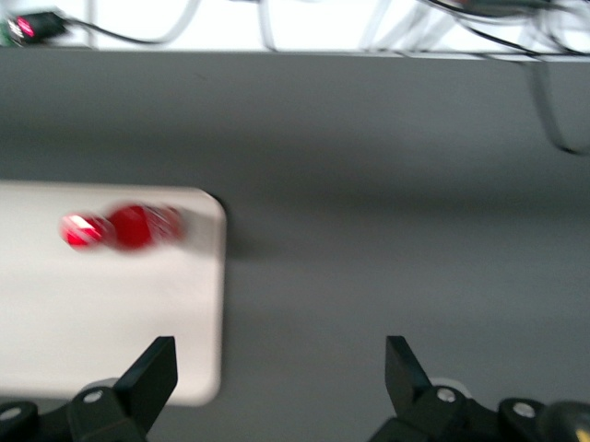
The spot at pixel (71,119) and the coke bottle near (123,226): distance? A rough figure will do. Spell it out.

two hundred twenty-three millimetres

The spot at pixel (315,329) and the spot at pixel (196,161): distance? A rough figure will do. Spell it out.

two hundred fifty-nine millimetres

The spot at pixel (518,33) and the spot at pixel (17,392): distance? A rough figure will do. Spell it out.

seven hundred eighty-three millimetres

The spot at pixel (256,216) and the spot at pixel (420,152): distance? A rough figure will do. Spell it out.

two hundred twenty-two millimetres

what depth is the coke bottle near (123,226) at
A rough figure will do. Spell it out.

three hundred twenty-five millimetres

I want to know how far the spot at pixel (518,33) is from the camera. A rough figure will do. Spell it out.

four hundred forty-five millimetres

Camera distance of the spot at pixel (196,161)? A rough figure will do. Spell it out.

four hundred forty-seven millimetres

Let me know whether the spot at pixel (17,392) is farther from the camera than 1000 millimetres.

no

